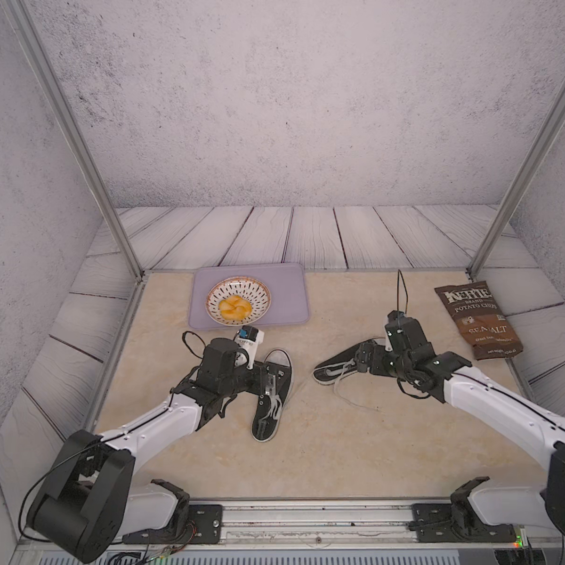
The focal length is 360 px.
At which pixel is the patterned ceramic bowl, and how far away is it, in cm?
(237, 300), 110.4 cm
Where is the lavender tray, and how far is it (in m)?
(224, 296), 1.145 m
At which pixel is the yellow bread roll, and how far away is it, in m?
(235, 308), 1.081 m
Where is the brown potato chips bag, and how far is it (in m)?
(472, 305), 1.097 m
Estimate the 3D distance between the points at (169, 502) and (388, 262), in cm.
97.0
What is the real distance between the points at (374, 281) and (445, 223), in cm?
28.6
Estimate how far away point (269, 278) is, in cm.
121.1
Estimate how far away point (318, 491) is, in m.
0.794
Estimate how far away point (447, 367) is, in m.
0.606
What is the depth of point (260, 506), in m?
0.777
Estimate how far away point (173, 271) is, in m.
1.266
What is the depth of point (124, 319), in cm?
116.4
